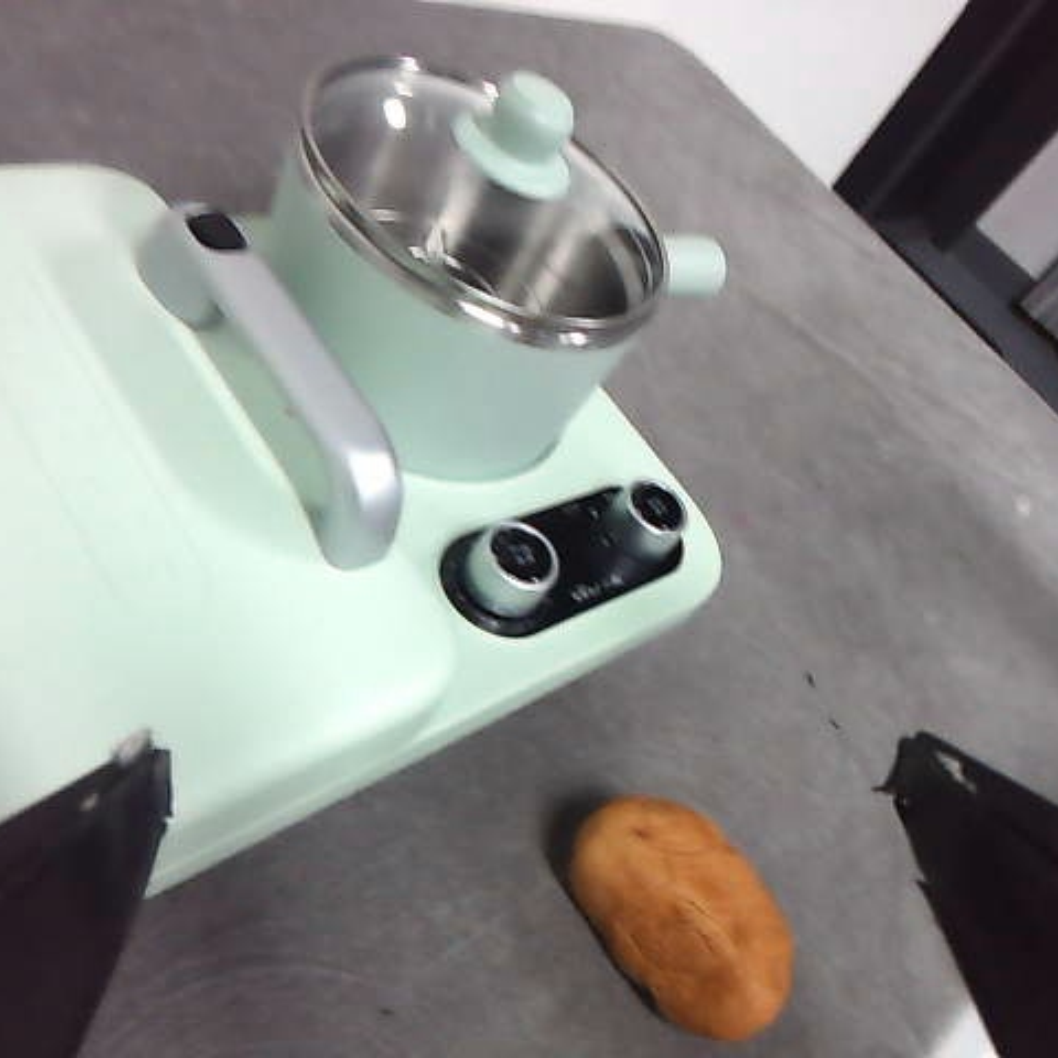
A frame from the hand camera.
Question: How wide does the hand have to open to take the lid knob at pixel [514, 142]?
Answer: The lid knob at pixel [514, 142] is approximately 4.3 centimetres in width.

